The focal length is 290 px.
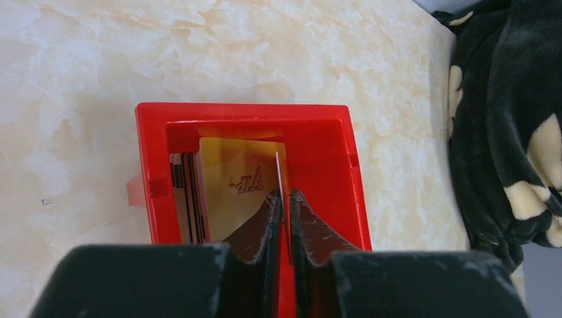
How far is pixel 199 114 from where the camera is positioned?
0.404ft

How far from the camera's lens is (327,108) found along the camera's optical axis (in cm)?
16.5

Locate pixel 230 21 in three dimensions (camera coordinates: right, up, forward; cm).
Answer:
(-4.4, 11.0, 22.9)

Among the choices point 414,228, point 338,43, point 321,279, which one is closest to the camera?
point 321,279

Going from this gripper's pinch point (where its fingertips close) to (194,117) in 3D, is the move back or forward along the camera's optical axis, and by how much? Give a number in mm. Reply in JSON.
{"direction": "back", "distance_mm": 27}

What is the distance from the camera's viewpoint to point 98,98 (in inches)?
6.74

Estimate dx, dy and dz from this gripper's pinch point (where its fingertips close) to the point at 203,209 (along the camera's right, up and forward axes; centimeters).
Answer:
(-4.3, -0.7, 0.1)

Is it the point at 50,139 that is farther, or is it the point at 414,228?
the point at 414,228

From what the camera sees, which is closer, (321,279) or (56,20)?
(321,279)

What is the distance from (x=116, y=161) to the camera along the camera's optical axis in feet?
0.565

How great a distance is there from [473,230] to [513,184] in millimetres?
89

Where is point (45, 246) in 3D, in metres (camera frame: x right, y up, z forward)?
(-0.127, -0.046, 0.149)

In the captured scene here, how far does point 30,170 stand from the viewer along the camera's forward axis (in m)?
0.150

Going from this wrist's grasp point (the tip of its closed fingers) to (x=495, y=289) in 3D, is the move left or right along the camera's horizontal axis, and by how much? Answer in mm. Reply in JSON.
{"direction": "right", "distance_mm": 23}

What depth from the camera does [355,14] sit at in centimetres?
31.9

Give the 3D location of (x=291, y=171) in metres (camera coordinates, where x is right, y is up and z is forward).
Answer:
(0.005, -0.010, 0.212)

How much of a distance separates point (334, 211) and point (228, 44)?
0.151 metres

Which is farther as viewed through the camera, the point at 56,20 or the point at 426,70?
the point at 426,70

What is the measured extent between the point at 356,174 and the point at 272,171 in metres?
0.055

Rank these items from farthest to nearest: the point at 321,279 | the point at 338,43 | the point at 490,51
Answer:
the point at 490,51, the point at 338,43, the point at 321,279

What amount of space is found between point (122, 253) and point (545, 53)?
437mm

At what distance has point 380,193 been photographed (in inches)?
11.90

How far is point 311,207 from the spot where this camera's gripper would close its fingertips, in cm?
5.5

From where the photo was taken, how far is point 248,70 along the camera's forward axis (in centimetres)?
23.3

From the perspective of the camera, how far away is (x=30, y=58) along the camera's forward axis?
6.14 inches

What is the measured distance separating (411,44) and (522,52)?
123 millimetres

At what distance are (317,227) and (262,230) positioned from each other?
0.018 meters
